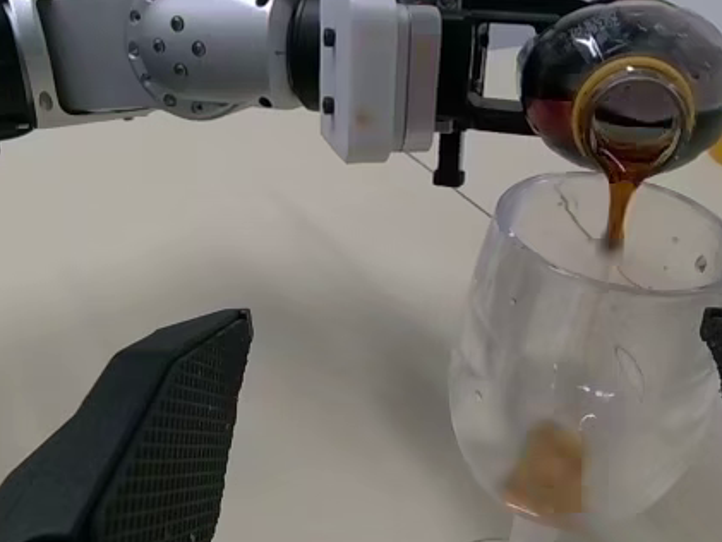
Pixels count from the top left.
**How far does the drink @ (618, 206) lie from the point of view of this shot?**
The drink @ (618, 206) sits 7.1 inches from the camera.

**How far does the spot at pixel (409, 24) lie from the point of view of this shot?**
The spot at pixel (409, 24) sits 7.9 inches from the camera.

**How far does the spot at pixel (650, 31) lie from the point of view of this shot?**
The spot at pixel (650, 31) sits 6.8 inches from the camera.

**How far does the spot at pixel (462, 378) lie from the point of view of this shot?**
The spot at pixel (462, 378) sits 7.7 inches from the camera.

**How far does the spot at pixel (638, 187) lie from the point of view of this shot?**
The spot at pixel (638, 187) sits 7.1 inches from the camera.

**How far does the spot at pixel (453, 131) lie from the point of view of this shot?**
The spot at pixel (453, 131) sits 10.0 inches from the camera.

